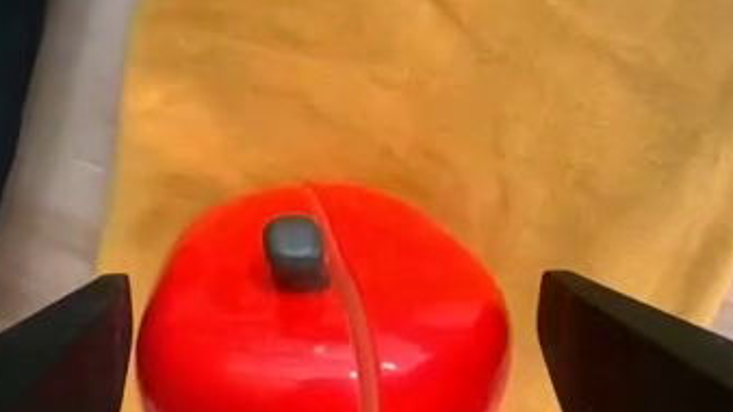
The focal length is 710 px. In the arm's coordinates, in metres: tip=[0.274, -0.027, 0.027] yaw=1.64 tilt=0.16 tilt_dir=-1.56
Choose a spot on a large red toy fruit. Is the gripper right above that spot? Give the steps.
Large red toy fruit: at (322, 339)
Where the gripper would land: (343, 302)
Offset right in the picture ≈ -0.002 m
Offset up in the picture ≈ 0.002 m
Picture right, in the arm's axes = (cos(yaw), sin(yaw)) = (cos(1.64), sin(1.64)) = (-0.069, 0.998)
Picture up, in the arm's axes = (-sin(yaw), cos(yaw)) = (-0.998, -0.069)
Move = offset right × picture right + offset up × picture up = -0.002 × (-0.069, 0.998) + 0.002 × (-0.998, -0.069) = (-0.002, -0.002) m
Goal = tip + move = (0.274, -0.027) + (-0.002, -0.002) = (0.272, -0.029) m
Distance to move = √((-0.002)² + (-0.002)²) = 0.003 m
Lined up (within 0.02 m)? 0.003 < 0.02, so yes
